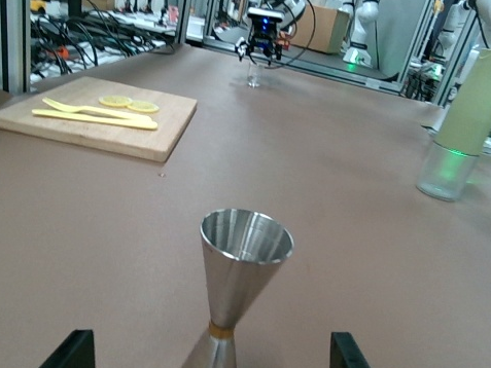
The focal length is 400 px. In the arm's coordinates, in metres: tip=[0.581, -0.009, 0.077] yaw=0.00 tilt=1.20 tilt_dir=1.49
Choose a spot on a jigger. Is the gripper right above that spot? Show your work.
Jigger: pixel (246, 245)
Spot straight below the gripper: below the picture
Gap right in the picture ≈ 0.013 m
Gap up in the picture ≈ 0.058 m
Picture right, in the arm's axes = (cos(yaw), sin(yaw)) = (cos(0.00), sin(0.00)) = (1.000, 0.000)
Picture up, in the arm's axes = (-sin(yaw), cos(yaw)) = (0.000, 1.000)
Move = gap right × picture right + gap up × picture up = 0.013 × (1.000, 0.000) + 0.058 × (0.000, 1.000) = (0.013, 0.058) m
Goal = tip + move = (0.581, -0.009) + (0.013, 0.058) = (0.594, 0.049) m
Distance to move = √(0.013² + 0.058²) = 0.059 m
Lined up (within 0.02 m)? 0.059 ≥ 0.02, so no
